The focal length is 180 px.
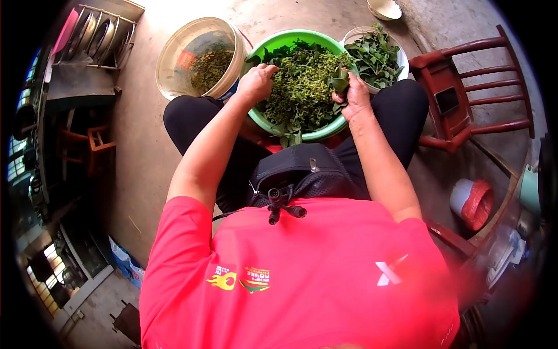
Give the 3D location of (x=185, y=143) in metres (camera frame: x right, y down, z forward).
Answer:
(-0.214, -0.077, 0.357)

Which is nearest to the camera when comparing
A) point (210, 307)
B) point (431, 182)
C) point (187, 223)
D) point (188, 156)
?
point (210, 307)

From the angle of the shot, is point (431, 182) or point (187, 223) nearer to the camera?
point (187, 223)

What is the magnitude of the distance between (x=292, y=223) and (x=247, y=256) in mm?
70

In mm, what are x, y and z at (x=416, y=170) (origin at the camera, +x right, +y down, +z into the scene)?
(753, -43, 778)

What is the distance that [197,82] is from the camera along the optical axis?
24.17 inches

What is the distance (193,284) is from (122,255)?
1.838 m

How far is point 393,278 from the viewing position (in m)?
0.145

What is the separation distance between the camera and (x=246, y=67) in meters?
0.438

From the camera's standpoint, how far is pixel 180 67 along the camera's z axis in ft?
1.672

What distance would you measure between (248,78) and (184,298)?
43.1 cm

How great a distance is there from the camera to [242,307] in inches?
5.22

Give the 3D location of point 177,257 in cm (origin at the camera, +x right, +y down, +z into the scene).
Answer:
(-11.9, 9.1, 16.4)

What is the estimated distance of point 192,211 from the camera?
0.217 meters

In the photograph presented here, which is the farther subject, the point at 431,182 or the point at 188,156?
the point at 431,182

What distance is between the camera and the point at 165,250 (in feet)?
0.552

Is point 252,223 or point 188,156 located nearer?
point 252,223

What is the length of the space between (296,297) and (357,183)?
0.267 metres

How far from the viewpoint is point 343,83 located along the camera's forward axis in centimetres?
30.3

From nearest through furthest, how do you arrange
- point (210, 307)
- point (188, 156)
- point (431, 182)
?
point (210, 307)
point (188, 156)
point (431, 182)

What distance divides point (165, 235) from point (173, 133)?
0.267m

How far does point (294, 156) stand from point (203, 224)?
0.194m

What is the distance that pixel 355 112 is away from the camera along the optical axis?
0.321 metres
